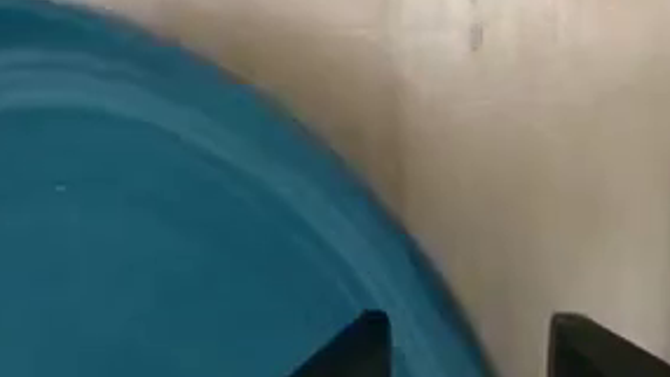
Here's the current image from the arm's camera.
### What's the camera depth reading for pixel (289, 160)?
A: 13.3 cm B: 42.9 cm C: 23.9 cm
A

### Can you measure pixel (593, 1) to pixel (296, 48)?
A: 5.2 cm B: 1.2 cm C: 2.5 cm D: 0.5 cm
A

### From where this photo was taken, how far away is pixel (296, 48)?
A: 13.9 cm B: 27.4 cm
A

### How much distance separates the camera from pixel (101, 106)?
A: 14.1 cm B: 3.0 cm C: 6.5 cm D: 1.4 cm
A

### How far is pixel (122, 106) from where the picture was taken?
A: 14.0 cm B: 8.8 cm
A

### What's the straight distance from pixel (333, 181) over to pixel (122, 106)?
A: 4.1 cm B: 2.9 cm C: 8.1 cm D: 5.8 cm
A

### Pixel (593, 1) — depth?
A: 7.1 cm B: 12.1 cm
B

